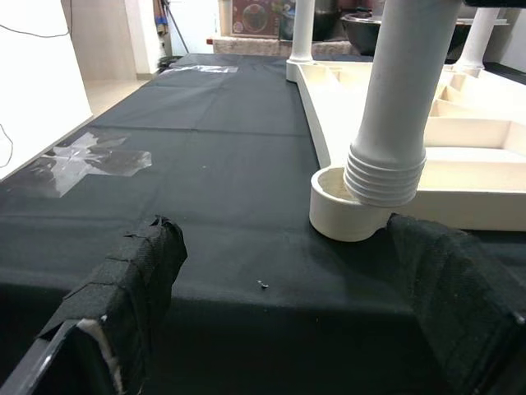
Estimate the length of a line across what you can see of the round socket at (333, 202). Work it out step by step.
True size ≈ 5.4 cm
Opposite edges: (311, 185), (373, 233)
Apparent size = sqrt((373 - 311)^2 + (233 - 185)^2) = 78 px
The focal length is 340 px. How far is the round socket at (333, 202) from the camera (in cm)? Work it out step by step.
Distance = focal length * true size / apparent size = 340 * 5.4 / 78 = 23.5 cm
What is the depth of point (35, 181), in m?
0.309
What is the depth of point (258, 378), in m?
0.201
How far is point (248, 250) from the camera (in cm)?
23.2
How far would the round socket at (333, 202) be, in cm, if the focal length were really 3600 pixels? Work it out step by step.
Distance = focal length * true size / apparent size = 3600 * 5.4 / 78 = 249.2 cm
